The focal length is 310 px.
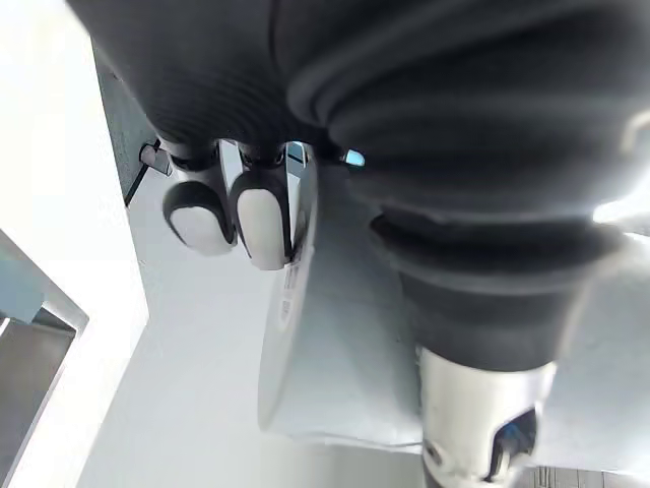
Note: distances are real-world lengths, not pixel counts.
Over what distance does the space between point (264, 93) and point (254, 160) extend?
30 millimetres

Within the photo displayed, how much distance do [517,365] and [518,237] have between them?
1.12 inches

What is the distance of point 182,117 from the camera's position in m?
0.08

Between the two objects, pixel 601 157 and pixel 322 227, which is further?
pixel 322 227

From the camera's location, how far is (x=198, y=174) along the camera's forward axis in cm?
10.2

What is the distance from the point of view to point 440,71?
0.153ft

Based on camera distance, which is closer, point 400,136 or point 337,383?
point 400,136

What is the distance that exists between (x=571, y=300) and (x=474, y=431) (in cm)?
3.9

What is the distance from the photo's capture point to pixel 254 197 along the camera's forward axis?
9.7cm

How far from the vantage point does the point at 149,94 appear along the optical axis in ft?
0.23

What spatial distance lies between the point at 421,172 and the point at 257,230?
2.63 inches

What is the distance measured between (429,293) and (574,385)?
72 millimetres

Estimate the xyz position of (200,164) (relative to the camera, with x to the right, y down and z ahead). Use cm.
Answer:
(-4.4, -2.7, 9.9)

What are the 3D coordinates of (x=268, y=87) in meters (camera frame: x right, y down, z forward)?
(-0.014, -0.034, 0.065)

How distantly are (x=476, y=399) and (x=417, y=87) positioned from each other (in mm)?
67

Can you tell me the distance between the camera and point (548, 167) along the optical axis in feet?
0.16

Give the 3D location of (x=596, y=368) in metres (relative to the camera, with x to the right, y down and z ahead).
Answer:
(0.081, 0.038, 0.096)

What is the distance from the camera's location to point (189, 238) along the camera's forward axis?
0.11 metres

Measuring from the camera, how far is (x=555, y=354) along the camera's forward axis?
6.6 cm

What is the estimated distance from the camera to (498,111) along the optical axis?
47mm

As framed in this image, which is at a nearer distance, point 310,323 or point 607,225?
point 607,225
